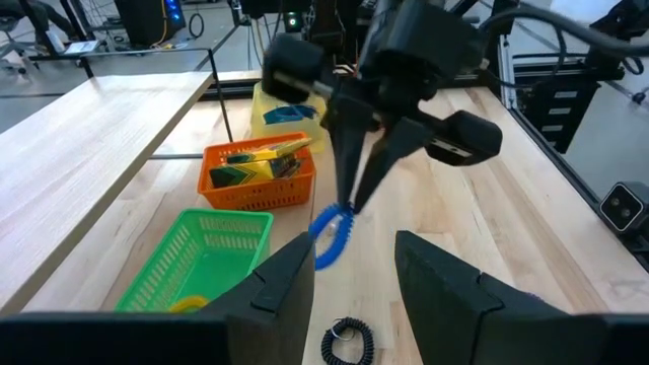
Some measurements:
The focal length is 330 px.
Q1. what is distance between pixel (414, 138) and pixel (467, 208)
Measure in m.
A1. 0.248 metres

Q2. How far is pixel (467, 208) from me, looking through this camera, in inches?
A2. 17.3 inches

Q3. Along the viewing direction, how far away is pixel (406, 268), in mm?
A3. 96 millimetres

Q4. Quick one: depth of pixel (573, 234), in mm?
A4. 393 millimetres

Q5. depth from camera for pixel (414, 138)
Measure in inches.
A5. 9.3 inches

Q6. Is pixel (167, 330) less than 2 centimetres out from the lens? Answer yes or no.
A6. No

